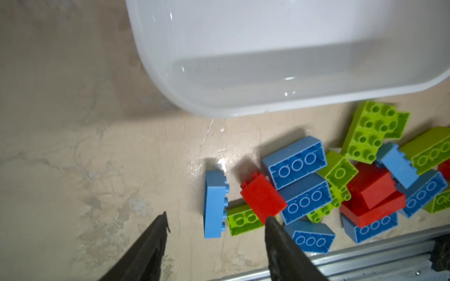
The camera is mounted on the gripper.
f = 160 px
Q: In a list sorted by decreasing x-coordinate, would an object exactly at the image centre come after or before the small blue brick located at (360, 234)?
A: After.
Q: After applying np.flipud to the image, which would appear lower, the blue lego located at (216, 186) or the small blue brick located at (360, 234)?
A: The blue lego.
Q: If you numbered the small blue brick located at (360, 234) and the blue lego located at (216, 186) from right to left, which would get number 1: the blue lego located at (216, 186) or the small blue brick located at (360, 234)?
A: The small blue brick.
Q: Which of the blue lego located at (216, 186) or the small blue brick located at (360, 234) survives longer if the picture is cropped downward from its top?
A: The small blue brick.
